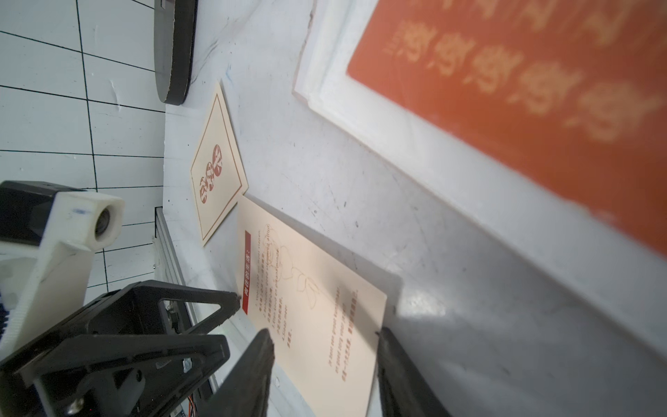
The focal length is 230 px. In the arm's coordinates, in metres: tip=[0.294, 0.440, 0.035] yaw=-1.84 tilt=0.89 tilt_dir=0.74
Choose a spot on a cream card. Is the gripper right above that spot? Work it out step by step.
Cream card: at (318, 306)
Where the gripper would land: (352, 326)
Gap right in the image ~ -0.023 m
Gap up in the image ~ 0.001 m
Image right, in the arm's axes = (cos(yaw), sin(yaw)) = (cos(-1.84), sin(-1.84)) = (-0.266, -0.964)
Image up, in the arm's axes = (-sin(yaw), cos(yaw)) = (0.964, -0.266)
Move = gap right * image right + gap up * image up = -0.023 * (-0.266, -0.964) + 0.001 * (0.964, -0.266) = (0.007, 0.022) m
New position = tip + move = (0.294, 0.440) + (0.007, 0.022) = (0.301, 0.462) m
Distance to move = sqrt(0.007**2 + 0.022**2) = 0.023 m
Lined up (within 0.02 m)? 0.023 >= 0.02, so no
